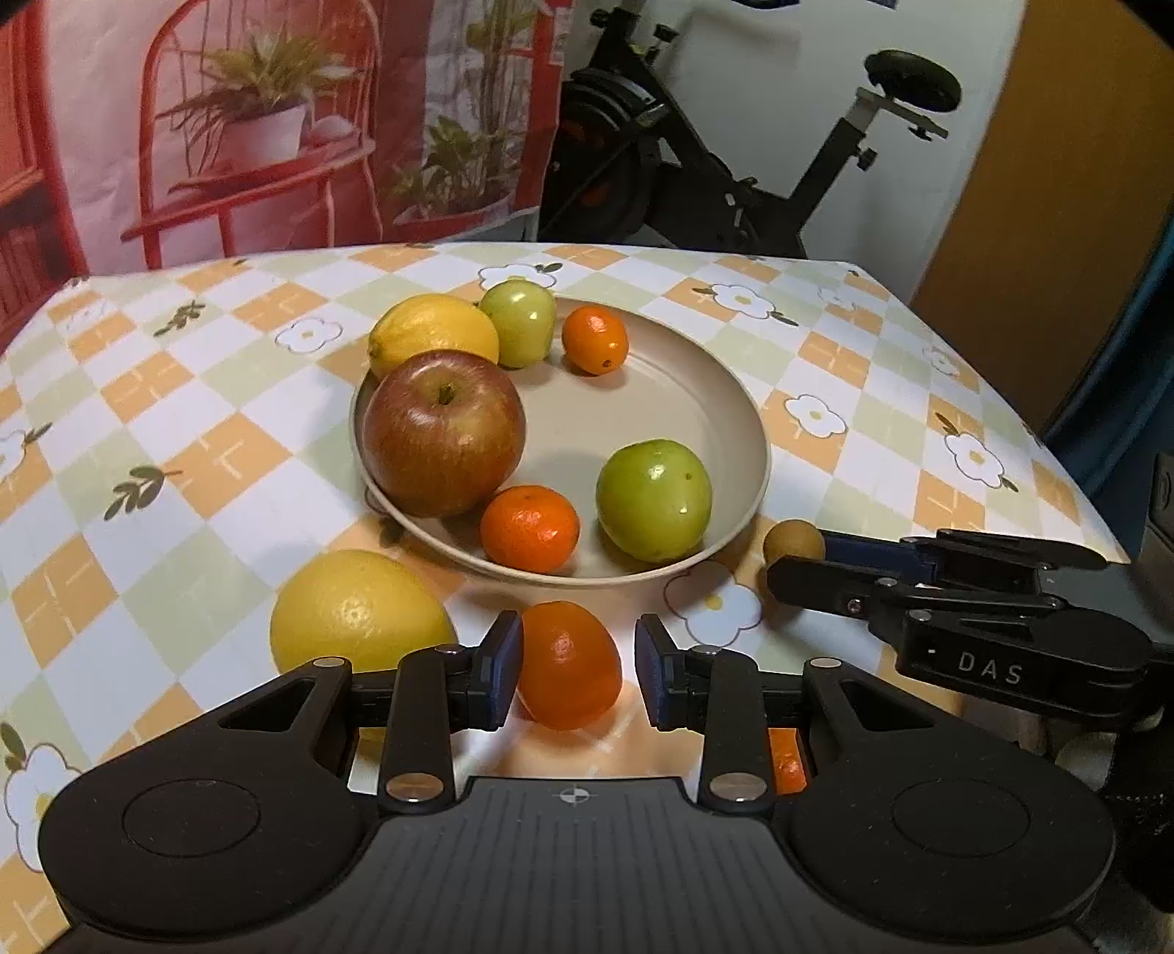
**Question:** Which way should the brown fruit at pixel (795, 541) slide to reach the nearer side edge of the photo, left or right?
**Answer:** Right.

**Question:** Which way in the image would the lemon need to slide to cover the brown fruit at pixel (795, 541), right or left?
**Answer:** Right.

**Question:** Suppose someone stood far beyond both objects, looking straight back toward the camera. Which would be farther from them, the small orange fruit at pixel (567, 679) or the lemon?
**Answer:** The small orange fruit.

